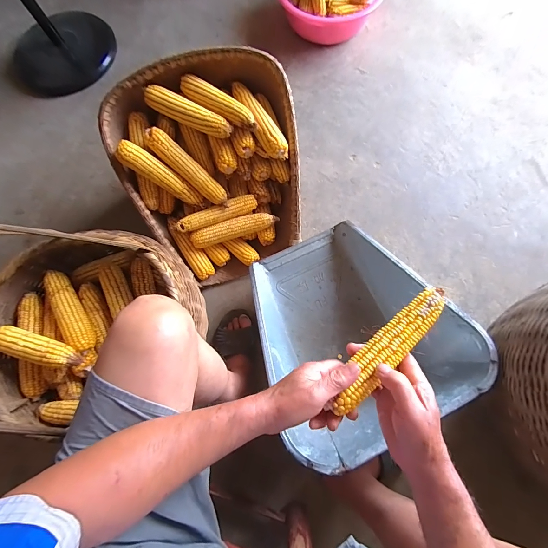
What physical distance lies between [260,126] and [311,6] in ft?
2.014

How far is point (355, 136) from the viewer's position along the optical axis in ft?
3.081

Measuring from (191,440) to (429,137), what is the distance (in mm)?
1058

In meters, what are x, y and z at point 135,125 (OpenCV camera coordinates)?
(-0.334, -0.358, 0.699)

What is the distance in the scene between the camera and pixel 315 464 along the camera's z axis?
1.665 ft

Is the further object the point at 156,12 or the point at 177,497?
the point at 156,12

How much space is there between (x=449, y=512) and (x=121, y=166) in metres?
0.816

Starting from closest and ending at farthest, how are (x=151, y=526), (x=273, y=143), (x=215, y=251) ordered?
(x=151, y=526), (x=273, y=143), (x=215, y=251)

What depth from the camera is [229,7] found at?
1090 millimetres

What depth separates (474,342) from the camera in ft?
1.869

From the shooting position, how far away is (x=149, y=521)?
348 millimetres

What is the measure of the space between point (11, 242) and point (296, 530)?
3.532ft

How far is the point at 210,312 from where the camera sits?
32.44 inches

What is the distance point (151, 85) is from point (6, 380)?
0.697 m

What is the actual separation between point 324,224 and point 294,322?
1.020ft

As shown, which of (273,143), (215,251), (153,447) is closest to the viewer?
(153,447)

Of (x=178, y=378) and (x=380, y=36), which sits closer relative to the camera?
(x=178, y=378)

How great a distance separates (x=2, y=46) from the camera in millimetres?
1028

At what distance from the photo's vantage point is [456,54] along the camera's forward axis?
1017mm

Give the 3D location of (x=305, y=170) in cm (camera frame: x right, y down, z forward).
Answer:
(10.0, -32.4, 90.9)

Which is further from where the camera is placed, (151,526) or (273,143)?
(273,143)

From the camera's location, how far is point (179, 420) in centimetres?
31.7

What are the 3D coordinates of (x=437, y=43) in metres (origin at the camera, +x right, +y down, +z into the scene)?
(0.579, -0.815, 1.025)
